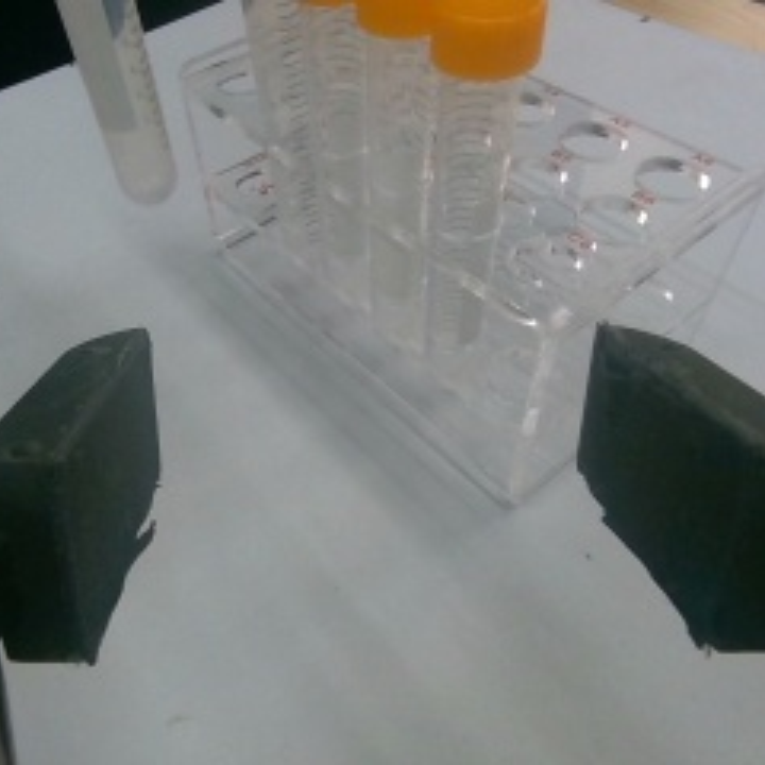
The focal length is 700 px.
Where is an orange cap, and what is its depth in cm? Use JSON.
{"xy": [482, 49], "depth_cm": 12.5}
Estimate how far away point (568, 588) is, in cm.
17.9
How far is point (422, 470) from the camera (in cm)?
20.5
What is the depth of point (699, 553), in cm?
7.9
